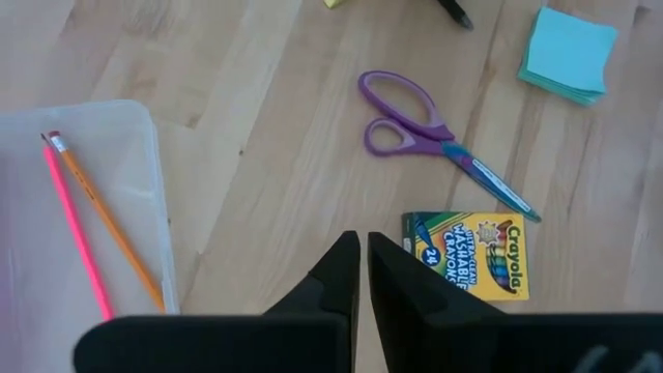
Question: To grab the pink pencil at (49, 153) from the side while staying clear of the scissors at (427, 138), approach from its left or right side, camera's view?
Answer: Left.

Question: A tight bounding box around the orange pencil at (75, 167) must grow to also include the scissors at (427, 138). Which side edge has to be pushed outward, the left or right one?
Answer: Right.

